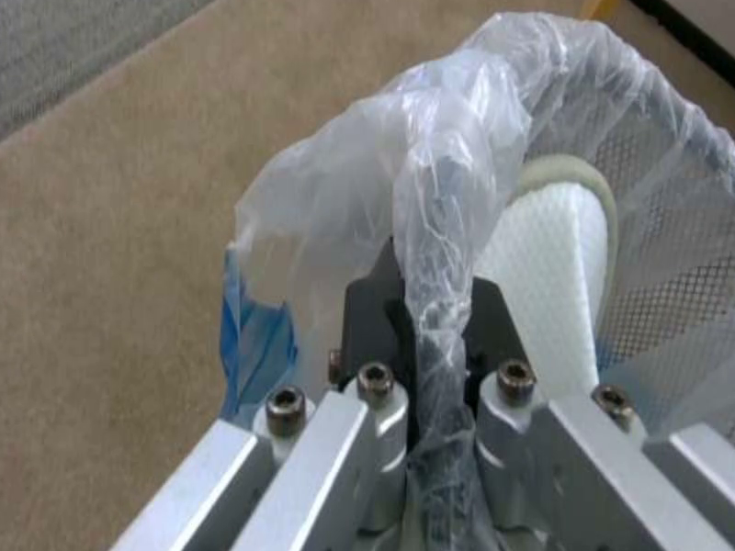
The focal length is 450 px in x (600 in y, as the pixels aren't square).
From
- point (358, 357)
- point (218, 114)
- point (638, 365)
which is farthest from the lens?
point (218, 114)

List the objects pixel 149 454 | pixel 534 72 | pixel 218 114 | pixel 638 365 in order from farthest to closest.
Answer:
1. pixel 218 114
2. pixel 149 454
3. pixel 638 365
4. pixel 534 72

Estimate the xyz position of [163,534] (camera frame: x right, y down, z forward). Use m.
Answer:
(-0.031, 0.029, 0.067)

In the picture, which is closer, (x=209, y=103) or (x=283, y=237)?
(x=283, y=237)

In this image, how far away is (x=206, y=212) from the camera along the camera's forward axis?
52.6 cm

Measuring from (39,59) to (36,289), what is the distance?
253mm

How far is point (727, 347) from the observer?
198mm

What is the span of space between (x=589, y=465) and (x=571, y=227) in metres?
0.111

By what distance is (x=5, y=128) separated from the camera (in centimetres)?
49.1

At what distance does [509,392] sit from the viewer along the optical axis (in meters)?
0.091

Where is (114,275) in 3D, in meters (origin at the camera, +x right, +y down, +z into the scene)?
(-0.261, 0.000, 0.459)

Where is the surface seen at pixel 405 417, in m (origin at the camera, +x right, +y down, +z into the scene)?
(0.008, 0.022, 0.093)

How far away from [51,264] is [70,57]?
23.8 centimetres

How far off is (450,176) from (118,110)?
566 millimetres

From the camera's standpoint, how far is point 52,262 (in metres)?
0.444

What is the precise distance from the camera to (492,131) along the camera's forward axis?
0.118 meters

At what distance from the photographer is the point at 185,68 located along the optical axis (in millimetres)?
610

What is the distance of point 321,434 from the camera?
0.080 metres

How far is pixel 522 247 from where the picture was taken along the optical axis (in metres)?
0.170

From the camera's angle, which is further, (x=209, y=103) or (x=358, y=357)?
(x=209, y=103)

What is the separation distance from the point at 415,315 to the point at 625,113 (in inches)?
4.94

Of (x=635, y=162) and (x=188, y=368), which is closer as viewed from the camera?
(x=635, y=162)

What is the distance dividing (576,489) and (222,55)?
674 mm
